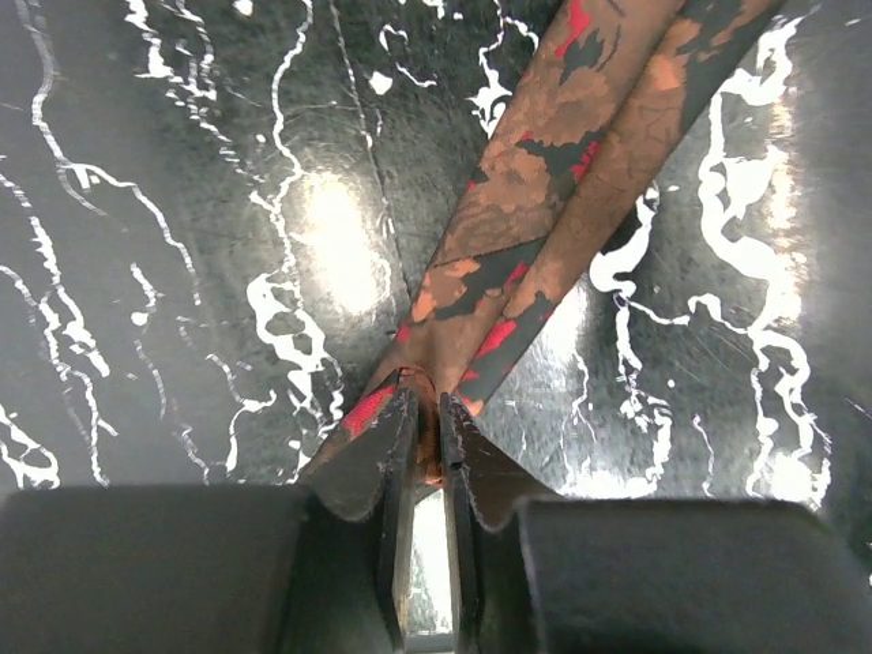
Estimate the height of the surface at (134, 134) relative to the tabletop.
0.0 cm.
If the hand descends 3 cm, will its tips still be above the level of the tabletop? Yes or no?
Yes.
